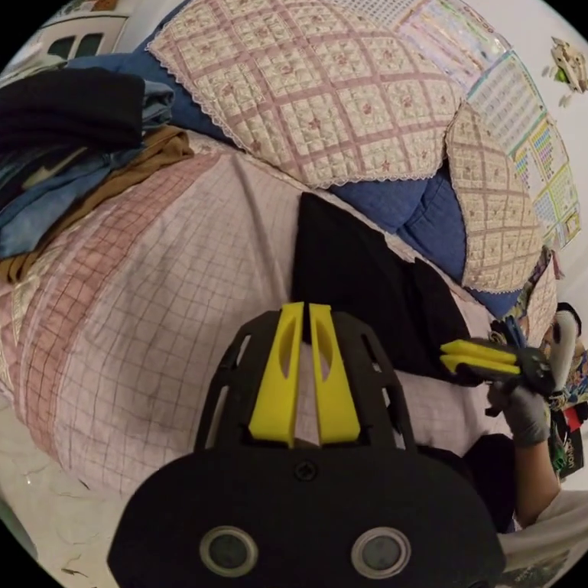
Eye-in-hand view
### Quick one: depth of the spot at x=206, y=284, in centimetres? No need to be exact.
34

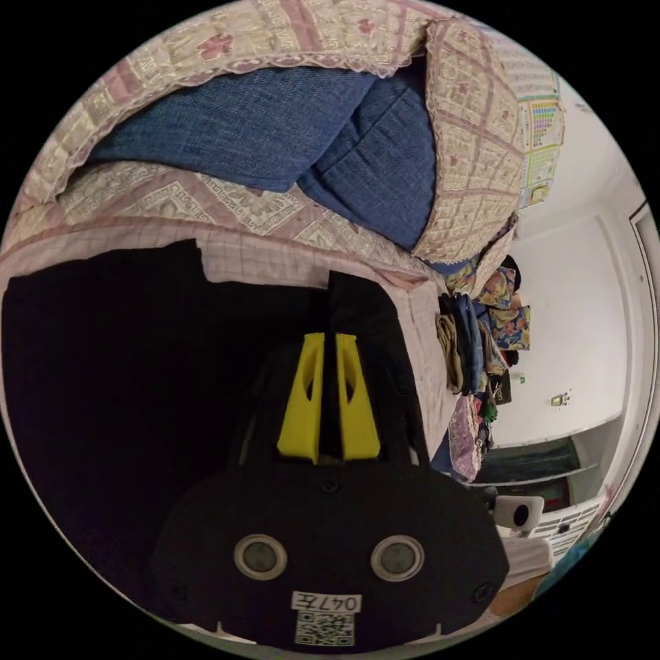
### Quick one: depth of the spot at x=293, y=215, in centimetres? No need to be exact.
38

